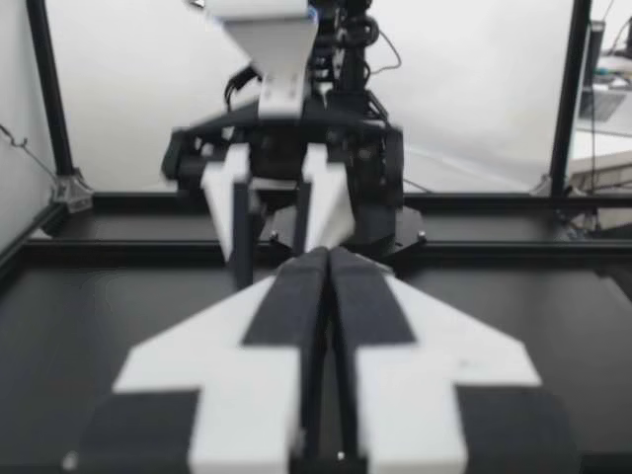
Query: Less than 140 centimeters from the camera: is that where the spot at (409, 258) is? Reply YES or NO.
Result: YES
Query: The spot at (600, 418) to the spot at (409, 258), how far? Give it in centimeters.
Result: 31.1 centimeters
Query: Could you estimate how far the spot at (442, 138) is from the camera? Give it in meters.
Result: It's roughly 0.975 meters from the lens.
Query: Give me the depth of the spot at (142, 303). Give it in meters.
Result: 0.684 meters, roughly.
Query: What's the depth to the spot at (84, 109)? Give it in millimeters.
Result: Looks like 913 millimeters.
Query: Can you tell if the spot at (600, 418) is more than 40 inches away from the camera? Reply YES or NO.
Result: NO
